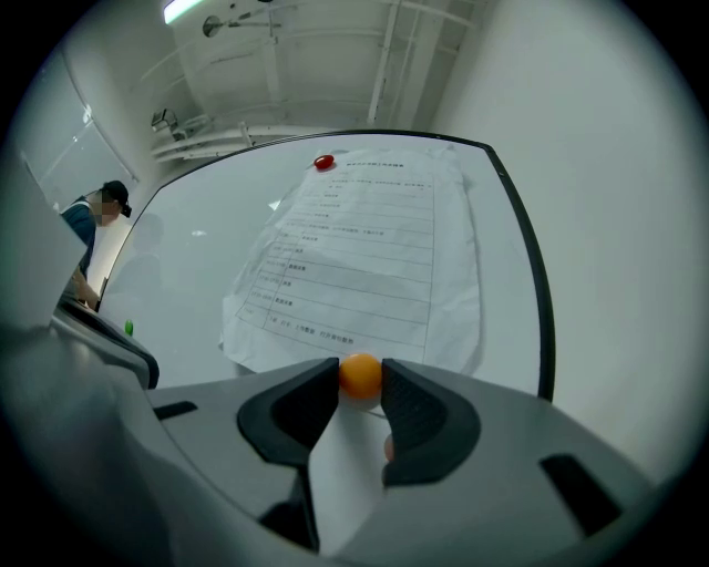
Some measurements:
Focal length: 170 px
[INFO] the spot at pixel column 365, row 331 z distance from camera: 115 millimeters
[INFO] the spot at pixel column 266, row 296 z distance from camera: 135 millimeters
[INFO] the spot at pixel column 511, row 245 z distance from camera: 129 millimeters
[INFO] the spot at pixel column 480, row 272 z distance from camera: 122 millimeters
